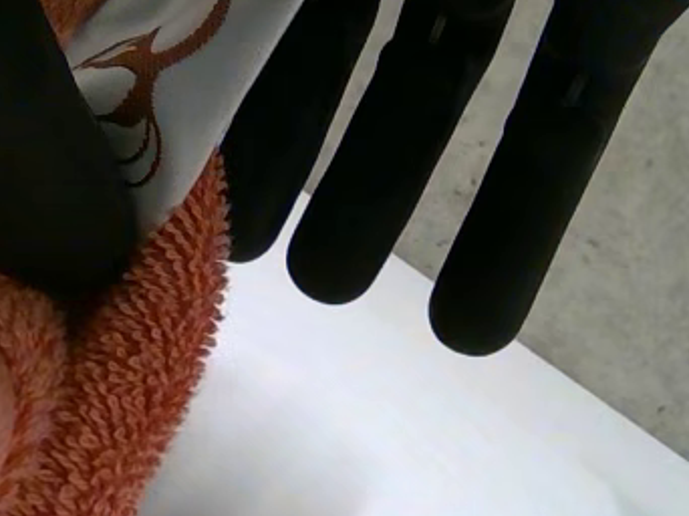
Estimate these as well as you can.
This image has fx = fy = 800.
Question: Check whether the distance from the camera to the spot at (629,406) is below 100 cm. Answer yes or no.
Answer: Yes.

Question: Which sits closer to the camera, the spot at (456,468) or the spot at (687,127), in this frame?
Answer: The spot at (456,468).

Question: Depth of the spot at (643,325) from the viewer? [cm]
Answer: 57.0 cm.

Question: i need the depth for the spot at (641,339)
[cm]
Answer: 57.1 cm.

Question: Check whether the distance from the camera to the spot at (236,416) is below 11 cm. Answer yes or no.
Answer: No.

